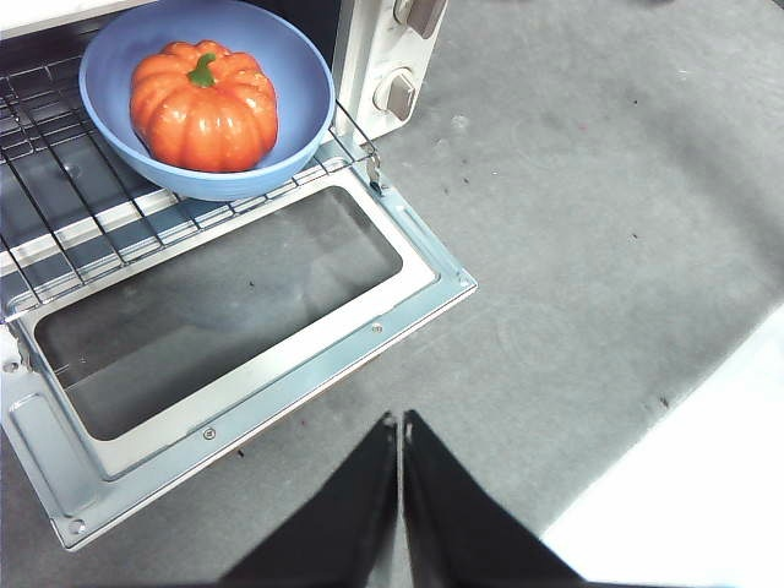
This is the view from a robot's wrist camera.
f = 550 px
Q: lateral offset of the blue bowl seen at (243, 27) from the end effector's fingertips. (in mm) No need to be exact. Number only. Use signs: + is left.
+102
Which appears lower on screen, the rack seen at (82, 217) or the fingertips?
the fingertips
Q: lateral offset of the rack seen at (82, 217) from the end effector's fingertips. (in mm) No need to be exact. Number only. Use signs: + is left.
+216
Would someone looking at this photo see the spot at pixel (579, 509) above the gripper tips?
no
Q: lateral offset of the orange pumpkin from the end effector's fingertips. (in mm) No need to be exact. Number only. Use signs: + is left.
+108
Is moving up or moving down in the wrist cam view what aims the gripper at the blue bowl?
up
